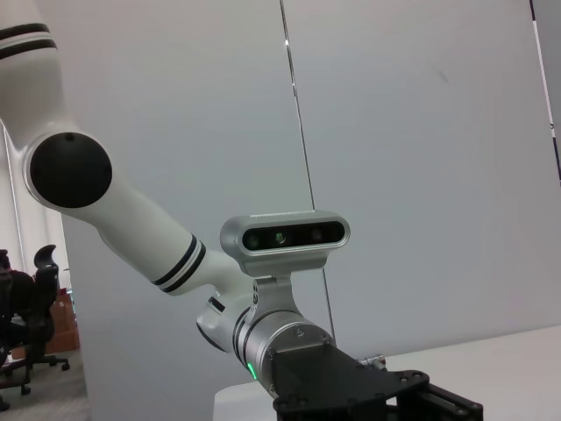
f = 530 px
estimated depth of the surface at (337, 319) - 85.3 centimetres
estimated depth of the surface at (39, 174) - 37.4 centimetres
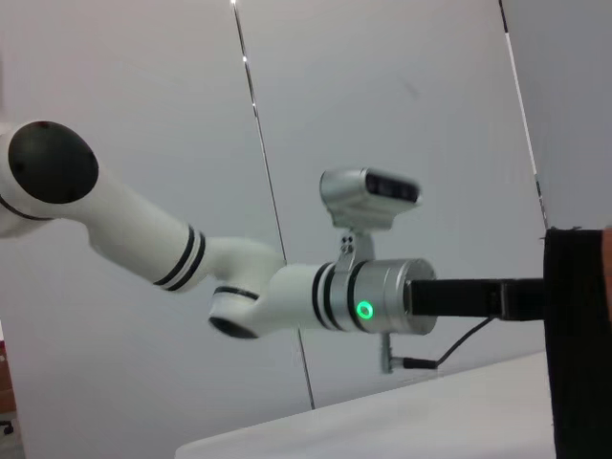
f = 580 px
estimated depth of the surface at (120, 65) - 81.8 centimetres
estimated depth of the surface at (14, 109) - 79.3 centimetres
